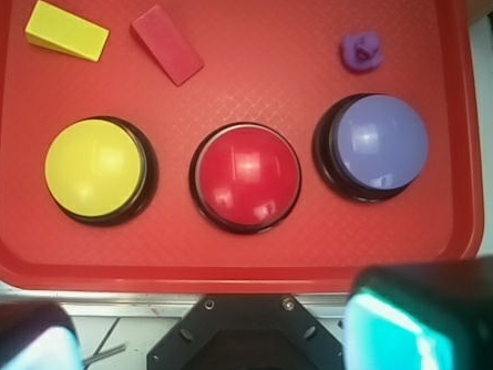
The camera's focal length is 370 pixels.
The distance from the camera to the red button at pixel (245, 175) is 26.1 centimetres.
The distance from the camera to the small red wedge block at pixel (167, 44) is 28.6 centimetres.
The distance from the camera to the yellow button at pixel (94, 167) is 25.5 centimetres.
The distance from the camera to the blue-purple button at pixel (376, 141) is 25.8 centimetres.
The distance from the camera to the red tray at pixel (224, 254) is 28.8 centimetres.
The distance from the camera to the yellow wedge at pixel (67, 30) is 28.6 centimetres.
